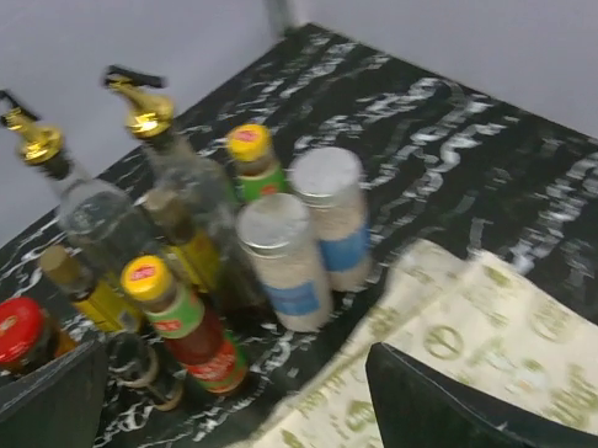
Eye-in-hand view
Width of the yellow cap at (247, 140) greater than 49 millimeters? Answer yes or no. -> no
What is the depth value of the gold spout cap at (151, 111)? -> 31.3 centimeters
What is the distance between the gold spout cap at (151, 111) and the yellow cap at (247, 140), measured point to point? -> 9.8 centimeters
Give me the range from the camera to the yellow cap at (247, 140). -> 38.6 centimeters
